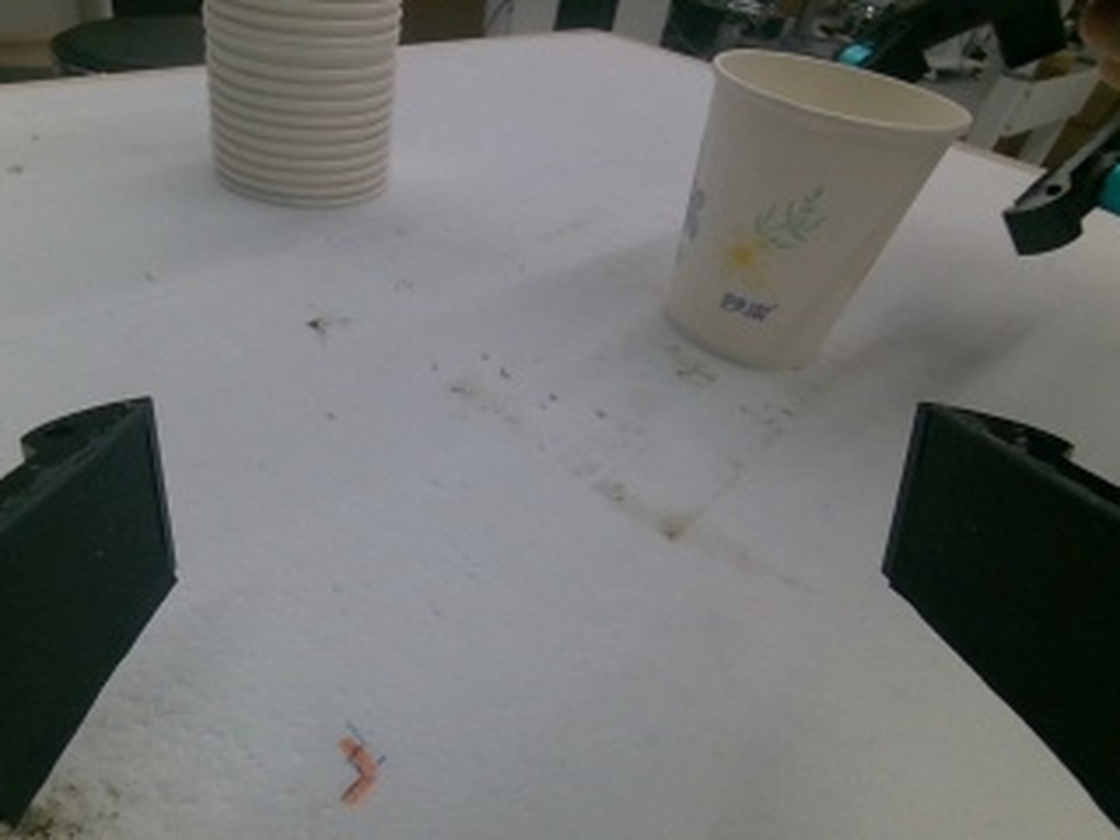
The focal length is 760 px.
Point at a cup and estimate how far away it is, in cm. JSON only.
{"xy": [827, 138], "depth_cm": 19.7}
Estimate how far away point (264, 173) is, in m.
0.286
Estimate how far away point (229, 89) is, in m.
0.275
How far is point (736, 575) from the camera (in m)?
0.171
